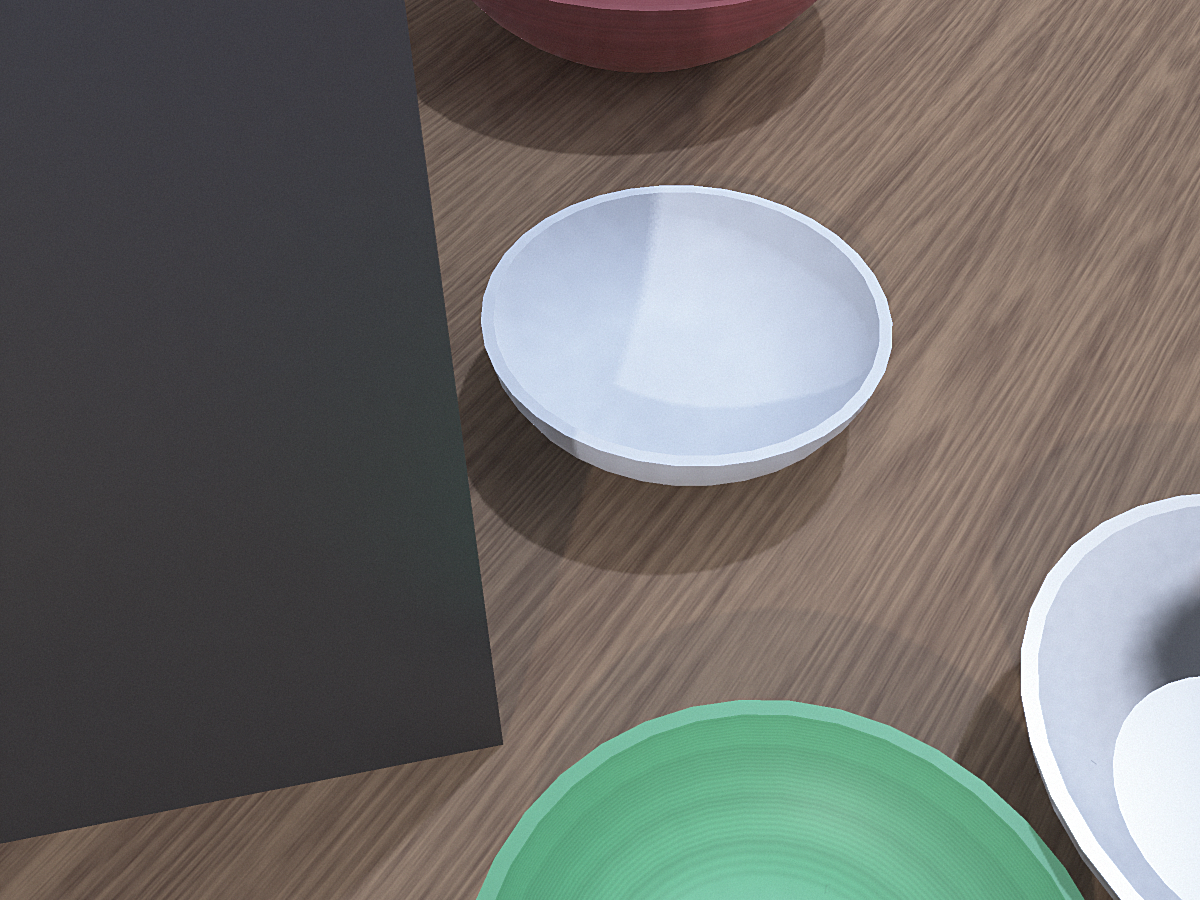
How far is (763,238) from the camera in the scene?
30.8cm

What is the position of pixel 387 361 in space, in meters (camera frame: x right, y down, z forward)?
(-0.028, -0.011, 0.148)

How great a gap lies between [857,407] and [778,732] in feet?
0.263

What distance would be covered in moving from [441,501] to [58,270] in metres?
0.064

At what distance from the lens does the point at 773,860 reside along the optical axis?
0.702 ft

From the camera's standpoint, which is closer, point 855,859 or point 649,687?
point 855,859

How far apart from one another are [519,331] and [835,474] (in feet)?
0.286

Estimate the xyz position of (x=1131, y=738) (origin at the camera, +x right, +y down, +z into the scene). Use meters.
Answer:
(0.108, 0.059, 0.232)

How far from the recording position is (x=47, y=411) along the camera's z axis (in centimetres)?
14.2

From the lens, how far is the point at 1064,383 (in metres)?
0.302

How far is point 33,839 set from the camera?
22.1 cm

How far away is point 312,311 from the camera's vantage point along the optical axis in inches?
5.47

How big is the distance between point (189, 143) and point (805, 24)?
34.8 centimetres

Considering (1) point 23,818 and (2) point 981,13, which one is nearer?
(1) point 23,818

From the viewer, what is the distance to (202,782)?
220mm

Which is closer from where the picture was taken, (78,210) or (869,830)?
(78,210)

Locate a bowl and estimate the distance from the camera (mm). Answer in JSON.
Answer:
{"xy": [686, 333], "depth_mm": 308}

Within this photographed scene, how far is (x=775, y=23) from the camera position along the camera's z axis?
14.38 inches
